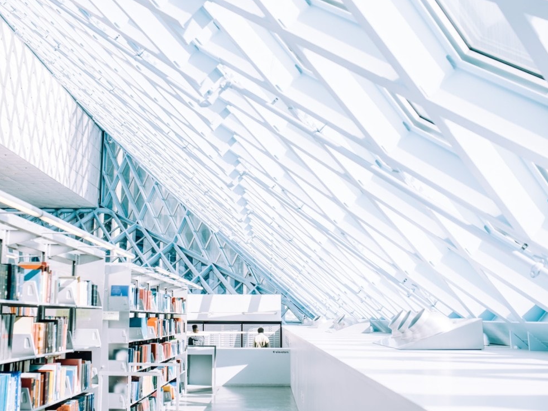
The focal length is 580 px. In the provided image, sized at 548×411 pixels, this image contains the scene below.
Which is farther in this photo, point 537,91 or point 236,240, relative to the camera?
point 236,240

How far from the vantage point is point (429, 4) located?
273 cm

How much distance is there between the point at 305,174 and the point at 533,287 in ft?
7.27

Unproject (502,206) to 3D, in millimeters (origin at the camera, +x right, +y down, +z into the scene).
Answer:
(1187, 4, 3049)

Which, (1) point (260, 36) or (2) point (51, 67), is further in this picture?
(2) point (51, 67)

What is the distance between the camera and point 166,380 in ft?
30.3

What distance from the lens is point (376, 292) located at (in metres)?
8.82

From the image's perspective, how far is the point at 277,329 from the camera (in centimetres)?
1626

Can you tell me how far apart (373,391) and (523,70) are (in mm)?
1569

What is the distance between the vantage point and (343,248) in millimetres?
7515

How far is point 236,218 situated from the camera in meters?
11.2

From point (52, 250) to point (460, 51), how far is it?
4.01 m

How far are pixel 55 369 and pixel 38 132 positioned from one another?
544 inches

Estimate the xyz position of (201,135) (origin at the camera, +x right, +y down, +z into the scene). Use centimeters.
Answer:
(-81, -79, 642)

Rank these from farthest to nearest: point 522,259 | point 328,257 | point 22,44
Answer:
point 22,44, point 328,257, point 522,259

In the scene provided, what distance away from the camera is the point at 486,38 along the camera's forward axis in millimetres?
2658

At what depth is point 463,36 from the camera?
2804mm

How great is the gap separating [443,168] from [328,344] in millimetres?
2583

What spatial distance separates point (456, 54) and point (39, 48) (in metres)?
14.7

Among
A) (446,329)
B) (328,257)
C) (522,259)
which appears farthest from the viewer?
(328,257)

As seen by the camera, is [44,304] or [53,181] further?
[53,181]

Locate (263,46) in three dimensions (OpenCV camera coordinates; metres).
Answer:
(-0.07, -1.05, 3.80)

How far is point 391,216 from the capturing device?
195 inches
